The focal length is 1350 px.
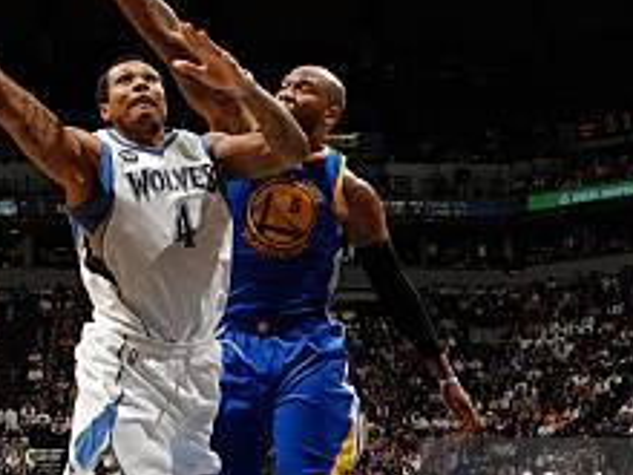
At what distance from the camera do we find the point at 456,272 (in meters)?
35.7

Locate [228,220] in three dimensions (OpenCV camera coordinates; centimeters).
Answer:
(-29, -5, 441)

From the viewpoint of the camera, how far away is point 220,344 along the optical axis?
15.5 ft

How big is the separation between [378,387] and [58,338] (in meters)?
7.69

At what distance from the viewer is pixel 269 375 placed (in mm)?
4935

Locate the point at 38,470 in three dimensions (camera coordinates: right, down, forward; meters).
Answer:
(-4.82, 4.04, 23.10)

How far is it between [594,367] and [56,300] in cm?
1302

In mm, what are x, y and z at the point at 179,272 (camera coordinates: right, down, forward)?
(-443, 113, 4367)

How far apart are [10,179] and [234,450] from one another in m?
30.9

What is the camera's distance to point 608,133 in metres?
35.3

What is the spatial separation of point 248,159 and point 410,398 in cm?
2658

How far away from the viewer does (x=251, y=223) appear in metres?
5.01

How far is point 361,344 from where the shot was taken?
107 ft

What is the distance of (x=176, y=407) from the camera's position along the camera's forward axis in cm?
439

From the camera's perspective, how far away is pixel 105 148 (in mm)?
4251

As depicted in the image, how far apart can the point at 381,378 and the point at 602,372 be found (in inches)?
197

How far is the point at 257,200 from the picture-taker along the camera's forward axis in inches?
198

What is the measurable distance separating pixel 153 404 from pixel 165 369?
0.40ft
